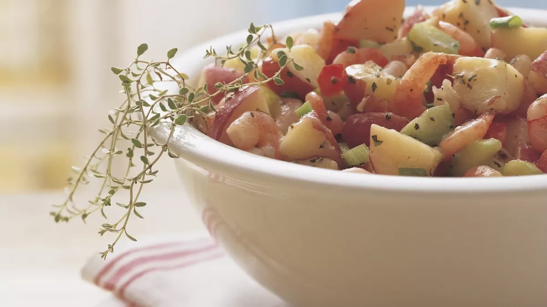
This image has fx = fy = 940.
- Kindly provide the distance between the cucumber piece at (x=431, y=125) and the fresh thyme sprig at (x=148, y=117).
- approx 11.1 centimetres
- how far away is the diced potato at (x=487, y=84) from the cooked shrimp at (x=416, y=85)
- About 2.3 centimetres apart.
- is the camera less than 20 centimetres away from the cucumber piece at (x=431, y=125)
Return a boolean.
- False
